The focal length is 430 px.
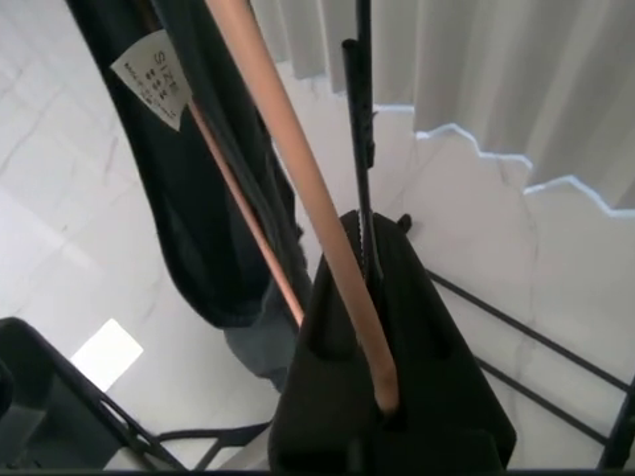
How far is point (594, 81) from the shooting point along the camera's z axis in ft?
3.273

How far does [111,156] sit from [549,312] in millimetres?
1560

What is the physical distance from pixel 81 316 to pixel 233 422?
0.582 m

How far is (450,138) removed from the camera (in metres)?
1.451

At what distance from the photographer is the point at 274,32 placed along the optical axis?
1623 mm

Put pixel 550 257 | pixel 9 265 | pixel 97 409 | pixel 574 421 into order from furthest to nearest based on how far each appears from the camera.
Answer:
1. pixel 9 265
2. pixel 550 257
3. pixel 574 421
4. pixel 97 409

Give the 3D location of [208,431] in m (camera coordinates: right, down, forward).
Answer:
(-0.276, 0.492, 1.082)

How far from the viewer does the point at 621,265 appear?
1.157 metres

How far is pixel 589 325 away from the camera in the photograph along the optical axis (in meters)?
1.094

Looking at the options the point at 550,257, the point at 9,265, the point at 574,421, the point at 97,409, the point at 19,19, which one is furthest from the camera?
the point at 19,19

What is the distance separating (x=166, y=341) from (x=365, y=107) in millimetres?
881

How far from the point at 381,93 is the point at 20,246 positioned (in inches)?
53.12

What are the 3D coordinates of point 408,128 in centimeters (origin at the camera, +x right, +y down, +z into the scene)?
(32.1, -38.7, 150.2)

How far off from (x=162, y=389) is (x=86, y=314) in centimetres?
35.7

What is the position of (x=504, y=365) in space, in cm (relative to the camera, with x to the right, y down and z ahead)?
(47.9, 32.6, 107.4)

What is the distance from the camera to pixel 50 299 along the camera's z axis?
132.8 centimetres

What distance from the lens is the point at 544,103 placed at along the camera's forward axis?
1158 mm

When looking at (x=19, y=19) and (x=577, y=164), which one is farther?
(x=19, y=19)

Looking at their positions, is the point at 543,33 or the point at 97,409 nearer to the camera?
the point at 97,409

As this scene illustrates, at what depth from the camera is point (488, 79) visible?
1.217 metres

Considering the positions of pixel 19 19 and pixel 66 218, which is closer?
pixel 66 218

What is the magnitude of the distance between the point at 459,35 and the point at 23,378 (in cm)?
123.0

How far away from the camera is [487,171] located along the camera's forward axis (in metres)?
1.366
